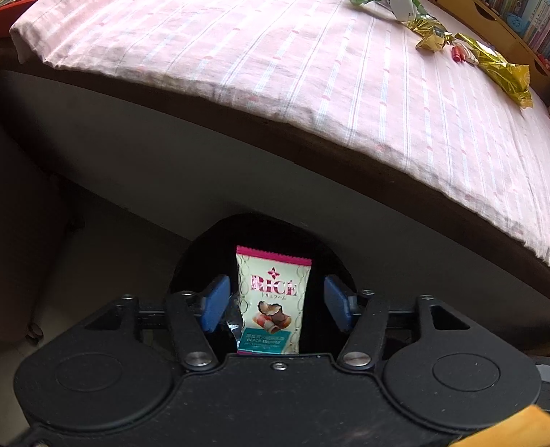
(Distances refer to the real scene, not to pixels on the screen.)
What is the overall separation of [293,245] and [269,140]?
0.254 m

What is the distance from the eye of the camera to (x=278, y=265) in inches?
6.03

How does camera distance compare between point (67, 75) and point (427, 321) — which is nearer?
point (427, 321)

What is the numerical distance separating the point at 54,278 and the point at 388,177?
89.6 cm

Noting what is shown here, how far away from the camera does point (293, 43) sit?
183mm

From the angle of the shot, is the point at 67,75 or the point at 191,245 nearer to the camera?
the point at 67,75

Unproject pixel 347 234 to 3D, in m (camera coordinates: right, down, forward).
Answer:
(0.100, 0.015, 0.363)

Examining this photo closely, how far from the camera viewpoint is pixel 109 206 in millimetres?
719

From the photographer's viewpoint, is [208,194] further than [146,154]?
Yes

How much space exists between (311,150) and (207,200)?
28.8 centimetres

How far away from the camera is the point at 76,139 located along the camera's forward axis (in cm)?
38.1

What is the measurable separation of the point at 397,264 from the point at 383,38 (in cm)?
31.7

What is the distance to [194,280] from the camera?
1.152ft

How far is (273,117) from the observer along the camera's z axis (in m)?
0.159

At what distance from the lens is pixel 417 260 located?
0.348 m

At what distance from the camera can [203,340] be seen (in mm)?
69

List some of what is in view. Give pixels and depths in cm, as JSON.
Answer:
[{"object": "pink striped sheet", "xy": [280, 59], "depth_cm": 17.3}, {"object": "black trash bin", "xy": [208, 248], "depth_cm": 37.0}]

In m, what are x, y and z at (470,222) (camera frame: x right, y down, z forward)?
(0.164, 0.001, 0.183)
